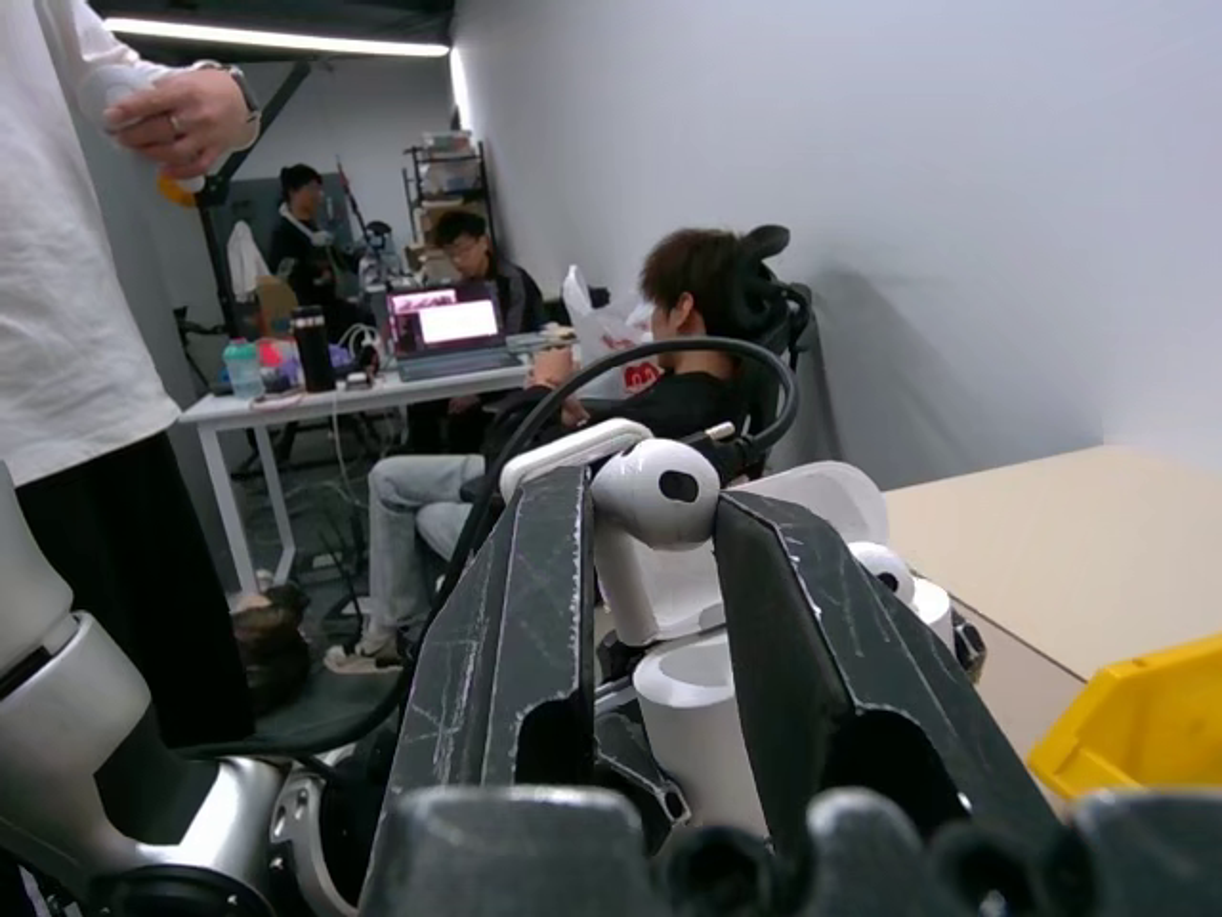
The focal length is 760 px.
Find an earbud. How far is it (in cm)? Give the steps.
Position in the image: (657, 497)
Endpoints: (611, 461), (710, 522)
Span in the image = sqrt((710 - 611)^2 + (522 - 461)^2) = 116 px
Physical span ≈ 1.6 cm
Distance from the camera = focal length * physical span / span in the image = 760 * 1.6 / 116 = 10.5 cm
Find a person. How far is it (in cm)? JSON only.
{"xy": [79, 287], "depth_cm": 77.9}
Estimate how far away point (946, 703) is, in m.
0.062
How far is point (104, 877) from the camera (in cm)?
24.5
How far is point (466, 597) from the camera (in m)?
0.069
